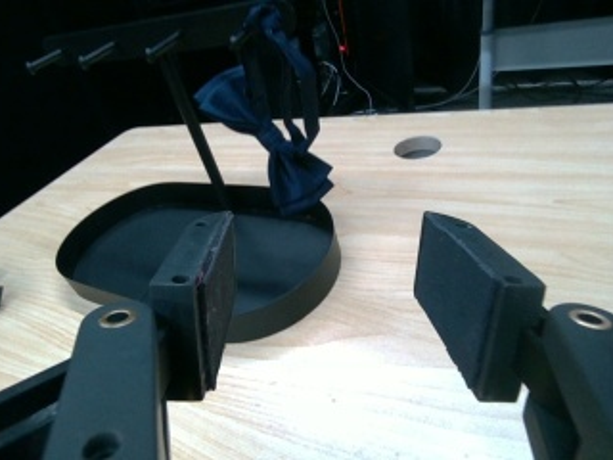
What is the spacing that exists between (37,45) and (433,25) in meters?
1.546

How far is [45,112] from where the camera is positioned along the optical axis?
119.9cm

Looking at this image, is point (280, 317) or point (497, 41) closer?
point (280, 317)

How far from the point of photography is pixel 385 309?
0.949 ft

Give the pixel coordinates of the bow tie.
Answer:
(274, 131)

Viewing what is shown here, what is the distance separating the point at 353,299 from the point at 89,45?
0.299m

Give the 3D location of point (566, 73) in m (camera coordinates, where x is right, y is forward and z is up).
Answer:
(1.104, 1.800, 0.666)

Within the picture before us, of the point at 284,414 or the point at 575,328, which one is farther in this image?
the point at 284,414

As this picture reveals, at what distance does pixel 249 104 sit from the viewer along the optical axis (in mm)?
295

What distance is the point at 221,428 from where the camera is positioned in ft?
0.812

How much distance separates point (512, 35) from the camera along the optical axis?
1.434 metres

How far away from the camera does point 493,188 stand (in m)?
0.365

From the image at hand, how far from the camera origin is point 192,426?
0.253 metres

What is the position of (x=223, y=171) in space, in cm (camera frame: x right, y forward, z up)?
(-10.5, 52.1, 7.4)

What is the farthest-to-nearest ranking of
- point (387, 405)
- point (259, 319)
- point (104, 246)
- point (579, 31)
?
point (579, 31) > point (104, 246) > point (259, 319) > point (387, 405)

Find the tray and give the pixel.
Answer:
(290,292)

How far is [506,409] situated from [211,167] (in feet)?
0.990

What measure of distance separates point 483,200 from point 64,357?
14.50 inches

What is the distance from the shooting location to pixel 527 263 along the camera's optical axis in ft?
0.955
